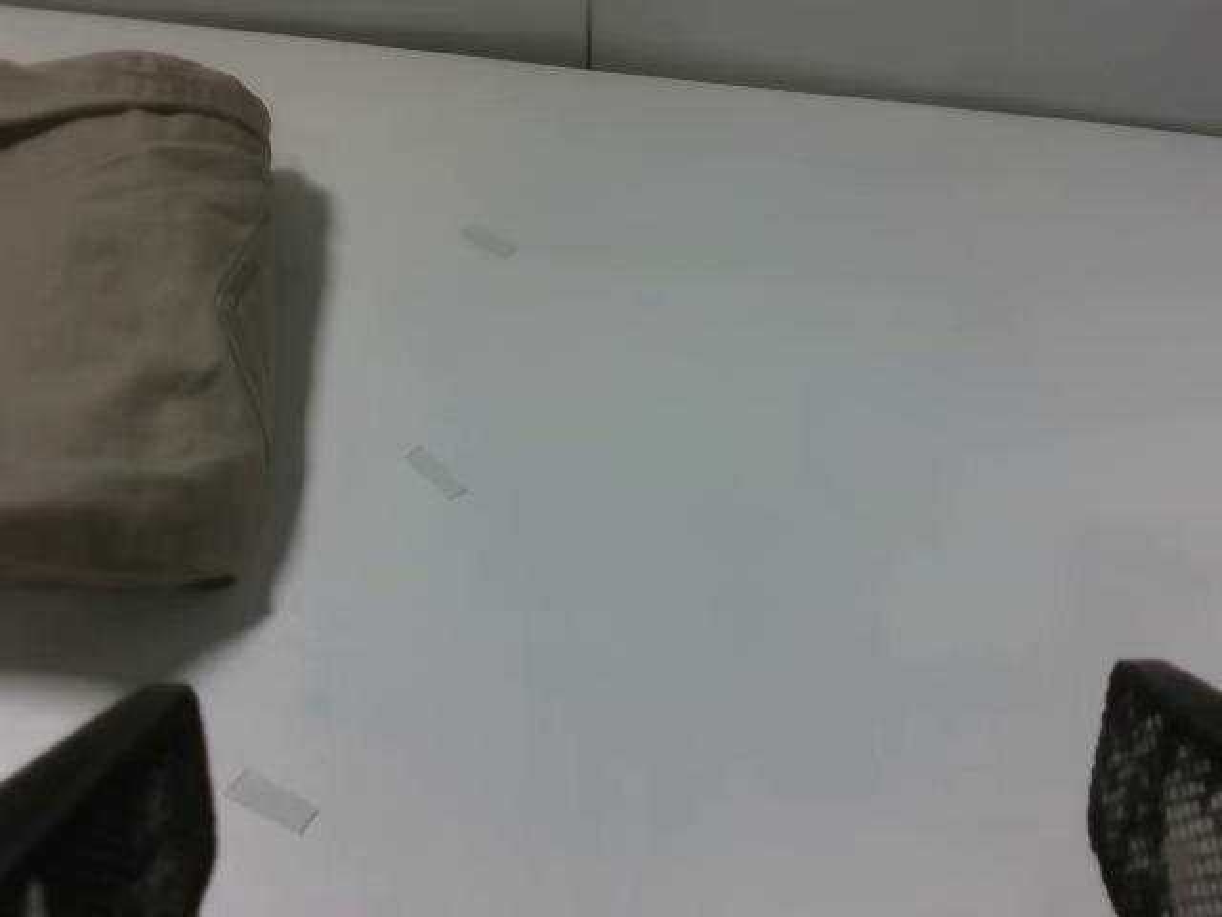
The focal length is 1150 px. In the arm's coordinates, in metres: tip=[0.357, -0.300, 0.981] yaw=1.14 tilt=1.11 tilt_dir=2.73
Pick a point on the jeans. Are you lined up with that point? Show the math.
Jeans: pixel (125, 325)
Where the gripper would land if lowered straight down: below the picture
Error right in the picture: about -0.181 m
Error up in the picture: about 0.253 m
Picture right, in the arm's axes = (cos(yaw), sin(yaw)) = (cos(1.14), sin(1.14)) = (0.418, 0.909)
Picture up, in the arm's axes = (-sin(yaw), cos(yaw)) = (-0.909, 0.418)
Move = error right * picture right + error up * picture up = -0.181 * (0.418, 0.909) + 0.253 * (-0.909, 0.418) = (-0.306, -0.059) m
Target = tip + move = (0.357, -0.300) + (-0.306, -0.059) = (0.051, -0.359) m
Length of the move = sqrt((-0.306)^2 + (-0.059)^2) = 0.312 m
Lined up (within 0.02 m)? 0.312 >= 0.02, so no
